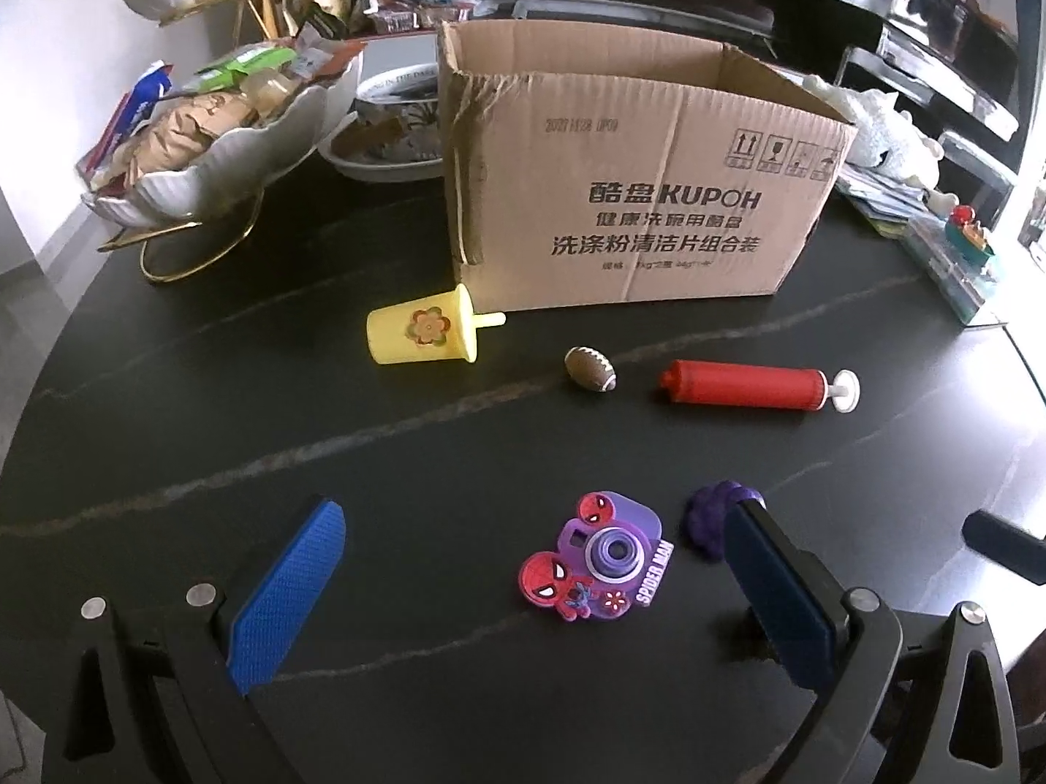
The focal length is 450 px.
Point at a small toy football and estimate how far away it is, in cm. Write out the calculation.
Position in the image: (590, 369)
Edge pixels: (564, 364), (615, 374)
Span in pixels = √((615 - 564)² + (374 - 364)²) = 52 px
Physical span ≈ 2.8 cm
Distance from the camera = focal length · physical span / span in pixels = 450 · 2.8 / 52 = 24.2 cm
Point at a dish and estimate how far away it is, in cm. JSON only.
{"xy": [384, 152], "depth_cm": 36.6}
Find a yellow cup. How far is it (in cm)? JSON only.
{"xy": [425, 327], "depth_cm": 22.9}
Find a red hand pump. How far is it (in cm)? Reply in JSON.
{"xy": [750, 386], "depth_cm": 23.2}
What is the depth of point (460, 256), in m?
0.23
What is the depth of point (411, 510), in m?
0.20
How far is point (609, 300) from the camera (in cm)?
28.3
